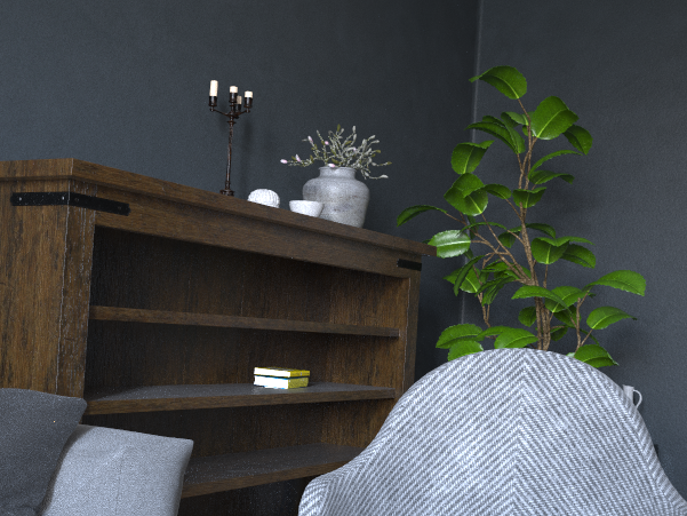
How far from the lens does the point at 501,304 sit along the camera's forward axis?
5.18 meters

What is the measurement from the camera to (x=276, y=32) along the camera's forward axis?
379 centimetres

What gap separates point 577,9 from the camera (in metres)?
5.13

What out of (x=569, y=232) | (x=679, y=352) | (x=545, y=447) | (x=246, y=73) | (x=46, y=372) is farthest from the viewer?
(x=569, y=232)

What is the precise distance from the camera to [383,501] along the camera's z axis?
1.77m

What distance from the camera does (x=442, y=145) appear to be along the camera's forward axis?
5055mm

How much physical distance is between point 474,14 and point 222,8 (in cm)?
219

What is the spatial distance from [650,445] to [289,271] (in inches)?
88.4

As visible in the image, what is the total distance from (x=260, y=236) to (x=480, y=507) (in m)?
1.36

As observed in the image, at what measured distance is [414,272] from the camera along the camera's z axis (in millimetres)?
3865

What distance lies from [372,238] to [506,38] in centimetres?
225

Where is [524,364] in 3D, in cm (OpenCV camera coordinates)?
(34, 20, 188)

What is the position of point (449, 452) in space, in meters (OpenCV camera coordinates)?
(0.19, 0.36, 1.84)

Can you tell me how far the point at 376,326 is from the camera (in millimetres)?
3683

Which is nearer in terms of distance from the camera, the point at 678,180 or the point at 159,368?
the point at 159,368

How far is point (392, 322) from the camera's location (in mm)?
3918

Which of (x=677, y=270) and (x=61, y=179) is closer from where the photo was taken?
(x=61, y=179)

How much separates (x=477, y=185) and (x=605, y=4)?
164cm

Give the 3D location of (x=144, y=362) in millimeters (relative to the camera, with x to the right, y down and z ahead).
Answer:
(-615, 322, 3121)

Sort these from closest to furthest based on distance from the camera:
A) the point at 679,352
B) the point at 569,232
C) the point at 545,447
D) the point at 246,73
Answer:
1. the point at 545,447
2. the point at 246,73
3. the point at 679,352
4. the point at 569,232

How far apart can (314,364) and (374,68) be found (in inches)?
52.9

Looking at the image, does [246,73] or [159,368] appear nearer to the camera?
[159,368]

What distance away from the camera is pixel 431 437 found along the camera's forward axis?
1830 millimetres
